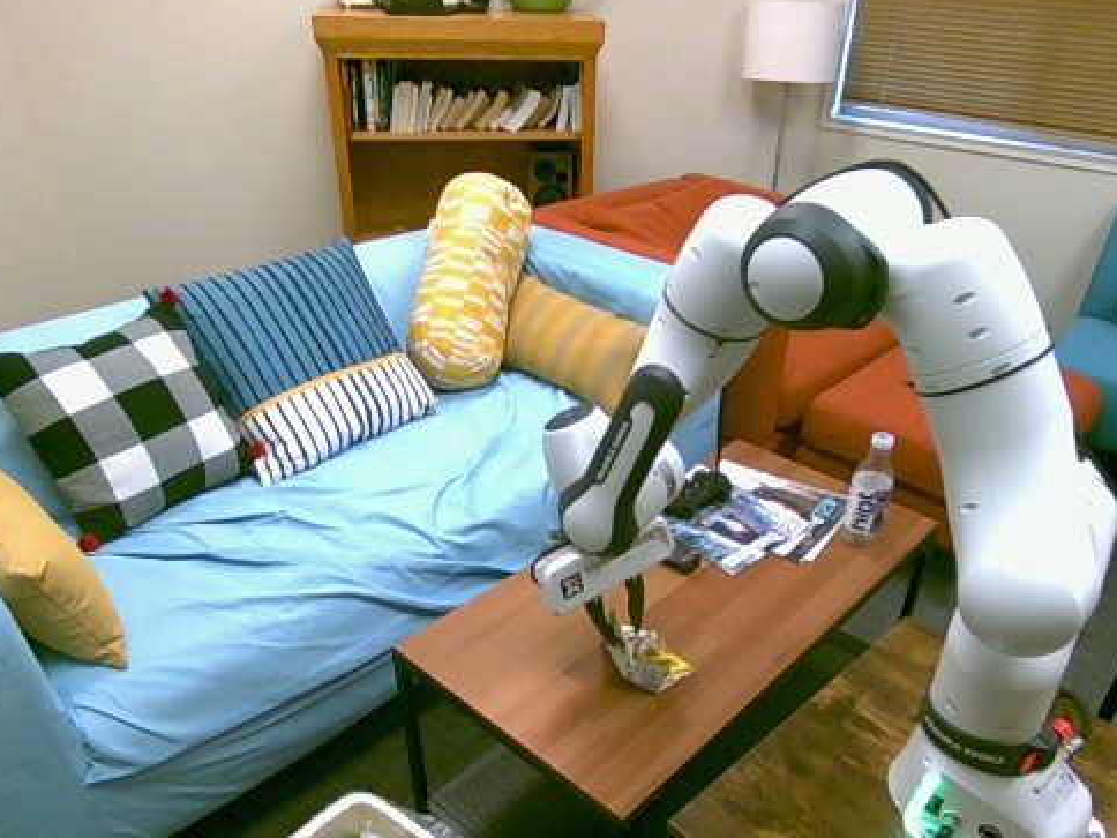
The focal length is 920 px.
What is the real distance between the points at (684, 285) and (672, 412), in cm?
12.3
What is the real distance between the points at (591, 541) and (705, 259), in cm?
33.2
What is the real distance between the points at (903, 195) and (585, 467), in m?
0.476
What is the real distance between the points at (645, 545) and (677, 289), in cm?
41.9
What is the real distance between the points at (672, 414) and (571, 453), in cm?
20.8
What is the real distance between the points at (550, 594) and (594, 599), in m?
0.075
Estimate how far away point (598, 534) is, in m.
1.024
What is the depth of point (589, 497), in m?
1.013
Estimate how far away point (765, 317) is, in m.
0.883
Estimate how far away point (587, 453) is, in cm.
110.7
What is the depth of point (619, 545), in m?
1.029
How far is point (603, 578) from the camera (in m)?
1.221
